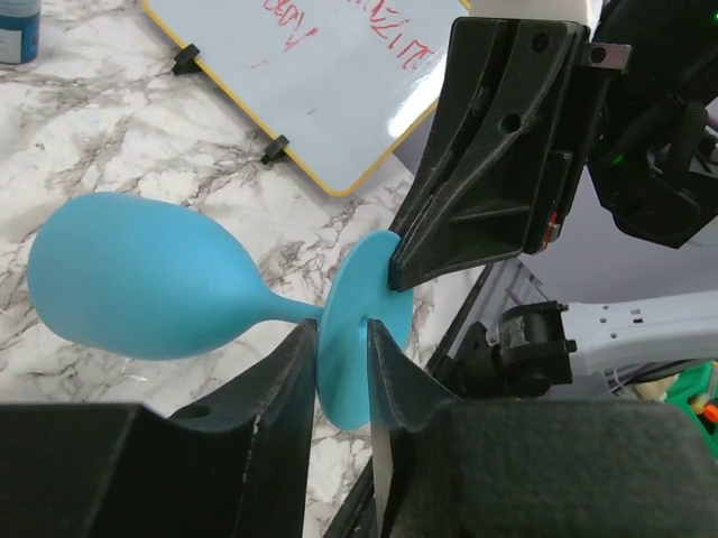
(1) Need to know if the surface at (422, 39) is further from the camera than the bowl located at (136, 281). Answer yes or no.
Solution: Yes
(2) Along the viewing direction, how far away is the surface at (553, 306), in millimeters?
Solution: 457 millimetres
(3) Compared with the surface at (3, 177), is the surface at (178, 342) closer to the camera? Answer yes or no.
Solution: Yes
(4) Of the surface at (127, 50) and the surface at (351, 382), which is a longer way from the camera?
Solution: The surface at (127, 50)
